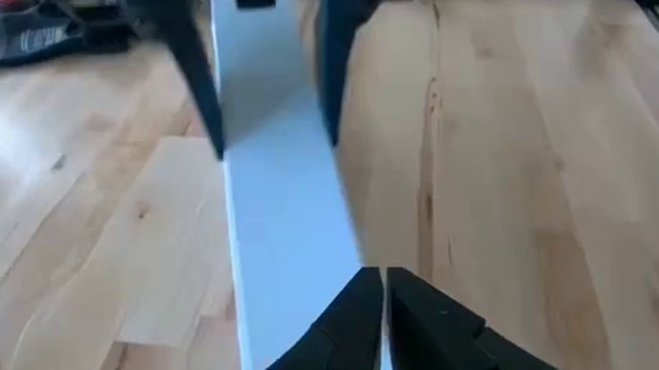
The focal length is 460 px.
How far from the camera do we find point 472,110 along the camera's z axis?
388 mm

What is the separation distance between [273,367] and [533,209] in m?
0.284

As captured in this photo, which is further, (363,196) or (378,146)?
(378,146)

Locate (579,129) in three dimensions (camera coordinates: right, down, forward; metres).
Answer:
(0.197, -0.044, 0.363)

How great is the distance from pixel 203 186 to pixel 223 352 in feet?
0.445

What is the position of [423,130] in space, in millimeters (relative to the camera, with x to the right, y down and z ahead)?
(76, -43, 373)

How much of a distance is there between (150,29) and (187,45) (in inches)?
0.69

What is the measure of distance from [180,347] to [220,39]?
0.563ft

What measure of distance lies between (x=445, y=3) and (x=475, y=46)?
10.5 centimetres

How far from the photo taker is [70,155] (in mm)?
380

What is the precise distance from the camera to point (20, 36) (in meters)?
0.517

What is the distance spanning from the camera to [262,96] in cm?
23.7

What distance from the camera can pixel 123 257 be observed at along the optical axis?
0.296 metres

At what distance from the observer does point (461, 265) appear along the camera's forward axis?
27.6cm

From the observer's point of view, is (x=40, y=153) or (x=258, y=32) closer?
(x=258, y=32)

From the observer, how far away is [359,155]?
356mm

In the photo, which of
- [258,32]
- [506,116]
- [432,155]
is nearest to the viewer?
[258,32]

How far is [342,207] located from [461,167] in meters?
0.174

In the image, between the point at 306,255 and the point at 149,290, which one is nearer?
the point at 306,255

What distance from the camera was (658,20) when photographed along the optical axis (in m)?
0.487

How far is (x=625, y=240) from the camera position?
28.1 centimetres

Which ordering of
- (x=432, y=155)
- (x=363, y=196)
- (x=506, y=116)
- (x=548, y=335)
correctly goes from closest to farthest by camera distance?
(x=548, y=335), (x=363, y=196), (x=432, y=155), (x=506, y=116)

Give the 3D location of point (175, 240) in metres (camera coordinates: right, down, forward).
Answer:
(-0.101, 0.037, 0.304)
